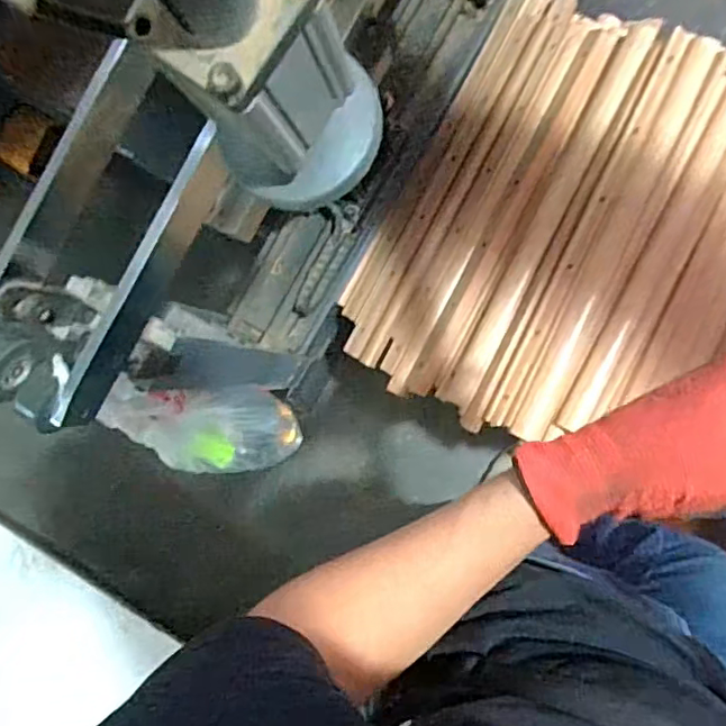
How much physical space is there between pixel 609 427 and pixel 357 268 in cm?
68.0

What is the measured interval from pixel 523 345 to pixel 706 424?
1.817 feet

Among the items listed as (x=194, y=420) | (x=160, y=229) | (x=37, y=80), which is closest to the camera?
(x=160, y=229)

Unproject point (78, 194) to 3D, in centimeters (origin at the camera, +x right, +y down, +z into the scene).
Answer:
(-24.8, -14.6, 55.7)

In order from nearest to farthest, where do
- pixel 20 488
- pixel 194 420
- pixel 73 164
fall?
pixel 73 164
pixel 194 420
pixel 20 488

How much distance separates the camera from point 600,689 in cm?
36.3

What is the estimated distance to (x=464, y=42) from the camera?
2.999 feet

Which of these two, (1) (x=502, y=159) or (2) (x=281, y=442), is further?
(1) (x=502, y=159)

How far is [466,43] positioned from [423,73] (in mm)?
85

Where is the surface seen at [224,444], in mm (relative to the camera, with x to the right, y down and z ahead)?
(-160, 94, 736)

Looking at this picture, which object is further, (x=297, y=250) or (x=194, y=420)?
(x=297, y=250)

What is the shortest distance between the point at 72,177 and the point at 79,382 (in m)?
0.192

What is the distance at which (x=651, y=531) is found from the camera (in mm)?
833

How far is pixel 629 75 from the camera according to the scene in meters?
0.825

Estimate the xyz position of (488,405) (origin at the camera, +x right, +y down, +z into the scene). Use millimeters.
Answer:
(170, 57, 866)

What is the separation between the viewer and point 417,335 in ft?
3.037

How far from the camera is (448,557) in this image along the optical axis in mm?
344

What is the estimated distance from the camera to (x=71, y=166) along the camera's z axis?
54.4 centimetres

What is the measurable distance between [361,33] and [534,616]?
0.534 m

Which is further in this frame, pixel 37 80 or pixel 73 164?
pixel 37 80

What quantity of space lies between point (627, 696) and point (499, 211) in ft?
2.200

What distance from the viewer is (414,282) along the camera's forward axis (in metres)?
0.936

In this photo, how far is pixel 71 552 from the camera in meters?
1.333
